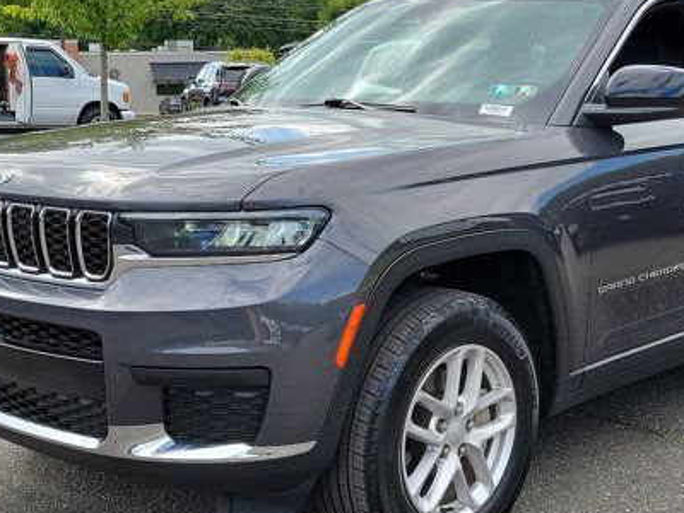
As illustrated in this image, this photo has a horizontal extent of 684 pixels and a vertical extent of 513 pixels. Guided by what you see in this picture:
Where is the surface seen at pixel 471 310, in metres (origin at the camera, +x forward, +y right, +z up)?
(3.05, 0.37, -0.15)

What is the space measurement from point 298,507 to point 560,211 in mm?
1218

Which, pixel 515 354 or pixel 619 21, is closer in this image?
pixel 515 354

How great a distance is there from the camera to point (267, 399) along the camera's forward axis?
8.83ft

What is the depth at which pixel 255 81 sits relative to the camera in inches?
186

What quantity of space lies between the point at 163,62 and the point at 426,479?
62.0 meters

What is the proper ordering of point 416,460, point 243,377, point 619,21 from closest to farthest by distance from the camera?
point 243,377 < point 416,460 < point 619,21

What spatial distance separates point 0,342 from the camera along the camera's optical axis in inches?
117

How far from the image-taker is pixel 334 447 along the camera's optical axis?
9.15 ft

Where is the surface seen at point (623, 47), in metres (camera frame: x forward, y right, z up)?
(3.74, 1.00, 0.74)

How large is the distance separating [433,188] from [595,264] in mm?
738

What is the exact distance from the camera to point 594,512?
348 centimetres

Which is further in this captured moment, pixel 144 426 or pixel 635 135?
pixel 635 135

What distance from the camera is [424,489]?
3.12 m

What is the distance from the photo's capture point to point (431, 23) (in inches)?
166

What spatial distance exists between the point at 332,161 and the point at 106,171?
595mm

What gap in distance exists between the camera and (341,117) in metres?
3.68

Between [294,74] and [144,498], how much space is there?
184cm

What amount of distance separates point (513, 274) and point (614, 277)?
39 cm

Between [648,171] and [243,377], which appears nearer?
[243,377]

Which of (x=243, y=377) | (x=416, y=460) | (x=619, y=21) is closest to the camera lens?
(x=243, y=377)

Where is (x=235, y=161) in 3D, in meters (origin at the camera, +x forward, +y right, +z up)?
(2.90, -0.28, 0.25)

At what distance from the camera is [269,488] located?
2770mm
